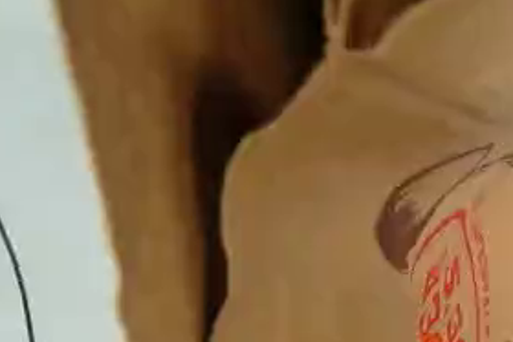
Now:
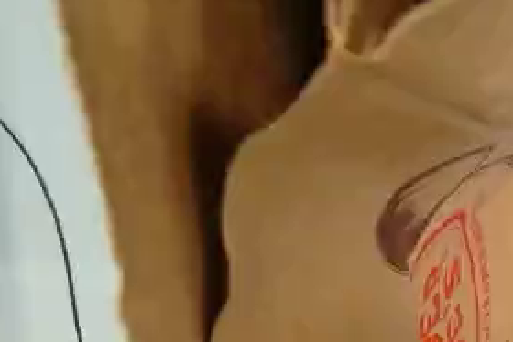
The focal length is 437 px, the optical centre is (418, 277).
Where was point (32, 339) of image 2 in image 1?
out of view
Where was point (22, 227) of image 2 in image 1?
out of view
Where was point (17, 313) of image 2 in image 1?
out of view
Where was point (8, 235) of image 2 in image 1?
out of view
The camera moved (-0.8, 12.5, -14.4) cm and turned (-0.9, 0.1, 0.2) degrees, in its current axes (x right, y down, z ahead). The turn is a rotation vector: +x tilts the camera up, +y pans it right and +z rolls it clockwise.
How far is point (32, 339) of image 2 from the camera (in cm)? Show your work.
Match in image 1: out of view, so can't triangulate
Depth by eye: about 145.0 cm
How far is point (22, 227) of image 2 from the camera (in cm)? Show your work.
Match in image 1: out of view, so can't triangulate
Depth by eye: about 137.7 cm
